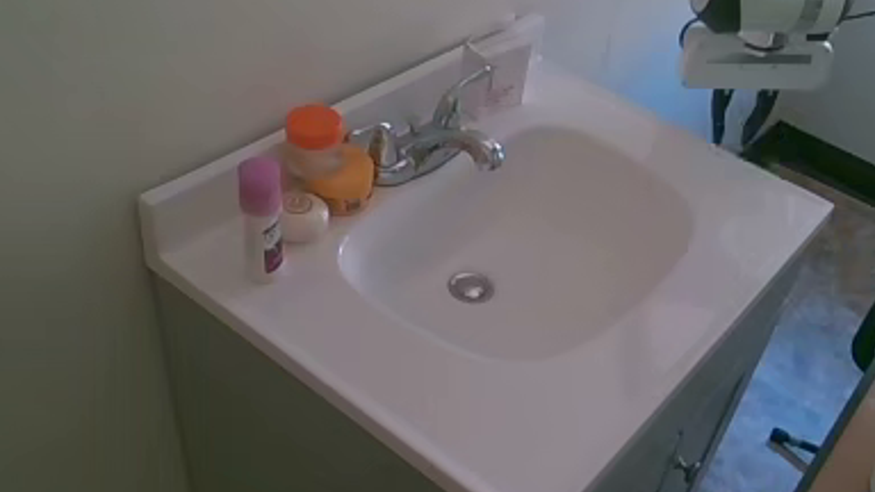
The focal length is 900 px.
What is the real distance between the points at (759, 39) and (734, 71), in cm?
6.4
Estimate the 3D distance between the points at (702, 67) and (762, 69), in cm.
7.8
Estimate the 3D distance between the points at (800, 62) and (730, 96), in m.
0.097
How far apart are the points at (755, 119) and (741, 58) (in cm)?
10.4
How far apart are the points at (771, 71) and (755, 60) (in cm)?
2.8
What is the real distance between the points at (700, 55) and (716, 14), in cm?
16.9
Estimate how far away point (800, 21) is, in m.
0.987
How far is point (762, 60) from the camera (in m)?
1.153
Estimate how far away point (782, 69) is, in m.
1.162
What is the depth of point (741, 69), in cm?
115.8
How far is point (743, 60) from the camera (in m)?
1.152
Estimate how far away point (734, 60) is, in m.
1.151
